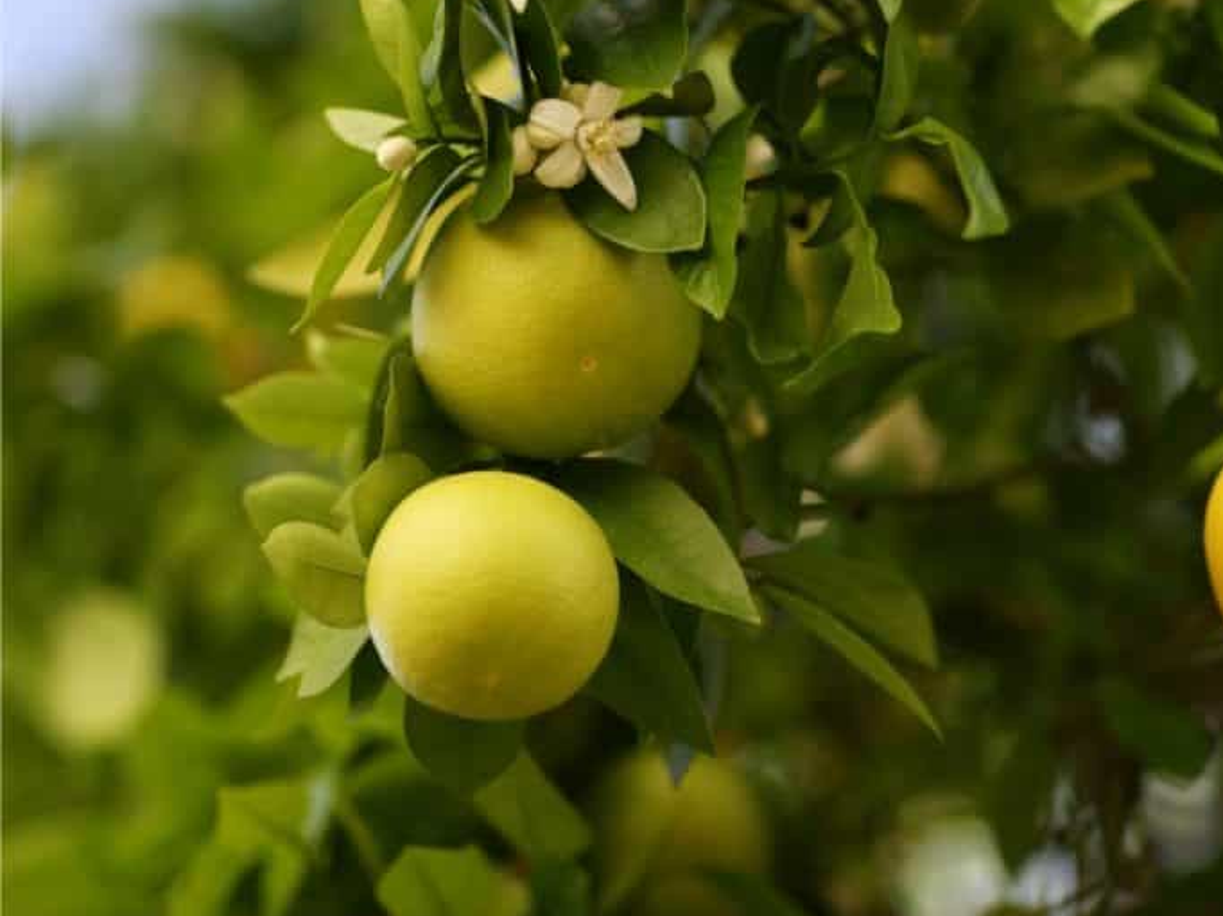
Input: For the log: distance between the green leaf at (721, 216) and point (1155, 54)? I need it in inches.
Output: 6.5
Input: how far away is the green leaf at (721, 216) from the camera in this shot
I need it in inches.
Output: 31.6
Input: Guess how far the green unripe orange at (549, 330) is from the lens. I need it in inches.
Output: 31.0
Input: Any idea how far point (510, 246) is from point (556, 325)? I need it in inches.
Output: 1.0
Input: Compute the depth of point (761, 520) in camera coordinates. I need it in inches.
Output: 33.6
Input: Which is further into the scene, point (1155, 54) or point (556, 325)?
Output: point (1155, 54)
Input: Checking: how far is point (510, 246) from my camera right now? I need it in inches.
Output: 31.5
